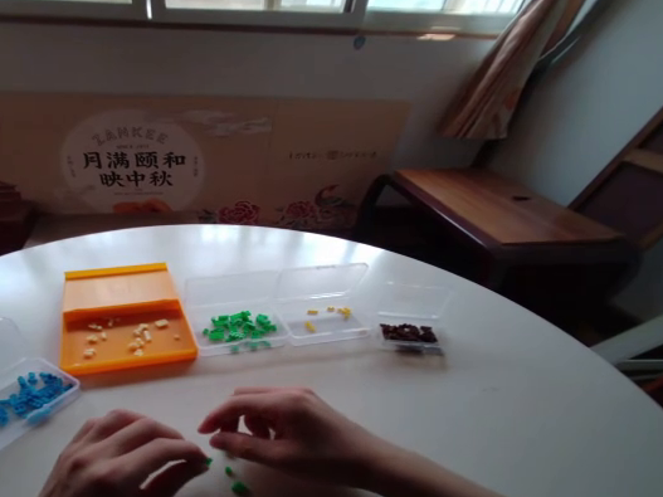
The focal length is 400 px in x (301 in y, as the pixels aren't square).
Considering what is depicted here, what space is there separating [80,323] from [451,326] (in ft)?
1.305

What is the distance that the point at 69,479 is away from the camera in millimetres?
170

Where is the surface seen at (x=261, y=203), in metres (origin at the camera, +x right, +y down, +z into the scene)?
(-0.340, -0.292, 2.007)

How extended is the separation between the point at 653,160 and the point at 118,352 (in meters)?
1.757

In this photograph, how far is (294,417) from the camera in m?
0.238

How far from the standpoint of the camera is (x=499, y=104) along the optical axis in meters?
2.028

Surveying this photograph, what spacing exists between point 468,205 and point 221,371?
4.903 ft

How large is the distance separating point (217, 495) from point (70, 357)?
21.5 centimetres

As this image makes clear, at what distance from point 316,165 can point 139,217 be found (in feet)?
2.824

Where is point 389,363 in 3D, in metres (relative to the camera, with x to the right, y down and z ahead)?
(0.059, 0.152, 0.412)

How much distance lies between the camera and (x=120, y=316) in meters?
0.383

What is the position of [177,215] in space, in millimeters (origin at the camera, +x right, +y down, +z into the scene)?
(-722, -221, 1870)

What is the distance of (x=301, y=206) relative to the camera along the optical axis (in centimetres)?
213.4

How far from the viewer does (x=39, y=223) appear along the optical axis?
1.562m

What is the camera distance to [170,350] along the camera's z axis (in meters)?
0.353

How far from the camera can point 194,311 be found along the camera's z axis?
0.422 metres

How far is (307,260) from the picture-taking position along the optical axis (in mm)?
2772
